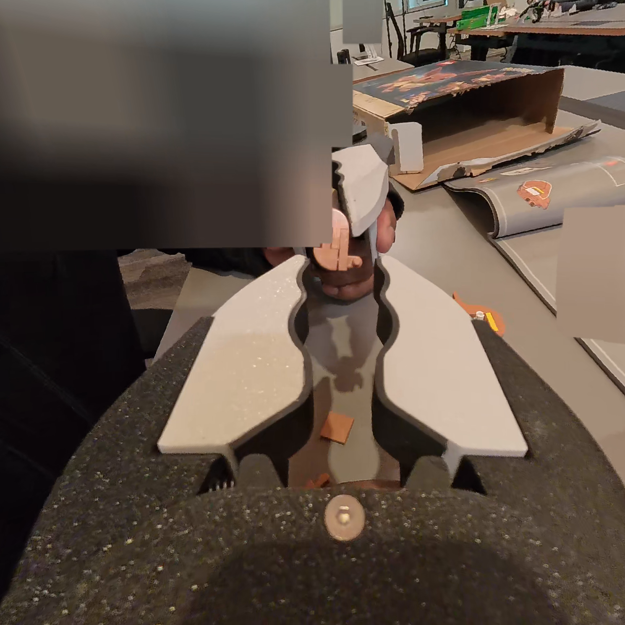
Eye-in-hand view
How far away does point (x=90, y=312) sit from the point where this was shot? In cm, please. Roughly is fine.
I'd estimate 24 cm.
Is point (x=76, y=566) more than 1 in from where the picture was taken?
Yep
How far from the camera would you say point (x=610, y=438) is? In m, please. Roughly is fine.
The camera is 0.16 m from point (x=610, y=438).
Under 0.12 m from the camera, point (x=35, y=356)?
Nope
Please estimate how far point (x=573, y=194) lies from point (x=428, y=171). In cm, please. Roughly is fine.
Best guess: 20 cm.
